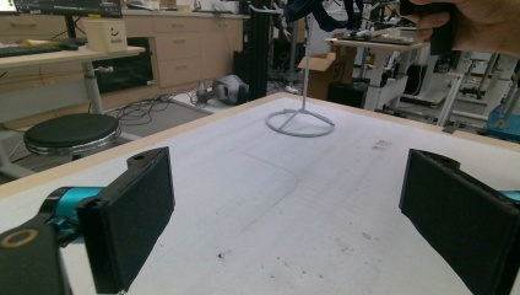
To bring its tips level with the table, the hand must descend 137 millimetres.
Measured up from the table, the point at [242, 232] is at 0 millimetres.
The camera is 193 millimetres above the table.
